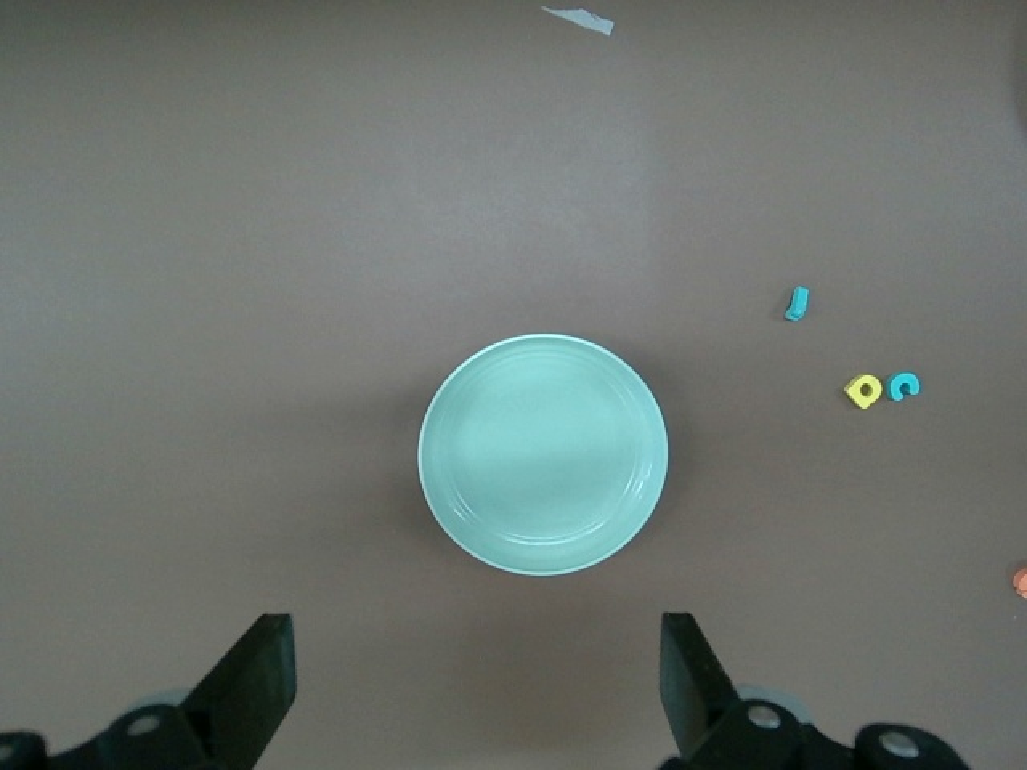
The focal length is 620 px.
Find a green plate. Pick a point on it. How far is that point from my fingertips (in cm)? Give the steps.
Where the fingertips would meet: at (479, 627), depth ≈ 16.4 cm
Green plate: at (543, 448), depth ≈ 50.9 cm
Forward = object depth − fingertip depth = 50.9 − 16.4 = 34.5 cm
Right of the fingertips ≈ 3.1 cm
Down from the fingertips ≈ -1.6 cm
Distance = √(forward² + right² + down²) = √(34.5² + 3.1² + (-1.6)²) = 34.7 cm
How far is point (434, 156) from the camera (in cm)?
47.4
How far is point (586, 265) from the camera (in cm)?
49.1
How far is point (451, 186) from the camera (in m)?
0.478
